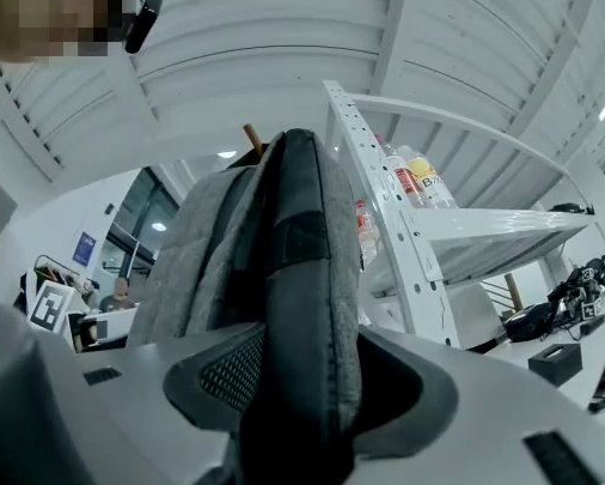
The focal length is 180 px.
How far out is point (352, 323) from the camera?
0.303 feet

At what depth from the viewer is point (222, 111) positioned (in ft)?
3.958

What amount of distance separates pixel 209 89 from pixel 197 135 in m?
0.380

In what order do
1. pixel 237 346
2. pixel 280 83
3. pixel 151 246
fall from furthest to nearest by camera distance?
pixel 151 246
pixel 280 83
pixel 237 346

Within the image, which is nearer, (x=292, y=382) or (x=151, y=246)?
(x=292, y=382)

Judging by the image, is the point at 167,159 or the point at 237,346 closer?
the point at 237,346

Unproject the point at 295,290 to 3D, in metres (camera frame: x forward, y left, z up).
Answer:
(0.101, 0.004, -0.027)

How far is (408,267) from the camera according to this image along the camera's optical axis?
0.174 meters

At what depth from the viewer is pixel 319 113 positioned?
1.307m

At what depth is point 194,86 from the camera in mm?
1003

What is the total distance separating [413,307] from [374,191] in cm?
15.0

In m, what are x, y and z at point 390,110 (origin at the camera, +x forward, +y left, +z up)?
(0.398, -0.243, 0.366)

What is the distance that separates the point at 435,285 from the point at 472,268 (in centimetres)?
73.1

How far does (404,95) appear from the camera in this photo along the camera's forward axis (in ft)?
3.666

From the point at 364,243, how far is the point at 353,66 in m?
1.399

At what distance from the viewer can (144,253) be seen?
3338 millimetres

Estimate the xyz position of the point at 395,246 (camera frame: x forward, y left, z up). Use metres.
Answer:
(0.186, -0.102, -0.005)

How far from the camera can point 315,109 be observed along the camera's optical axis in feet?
4.185

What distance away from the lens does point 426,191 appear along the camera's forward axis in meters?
0.256

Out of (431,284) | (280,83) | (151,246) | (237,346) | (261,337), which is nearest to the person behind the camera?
(237,346)

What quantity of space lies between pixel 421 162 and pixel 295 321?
1.131 ft

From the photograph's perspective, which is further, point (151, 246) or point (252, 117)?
point (151, 246)

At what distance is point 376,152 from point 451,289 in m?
0.866
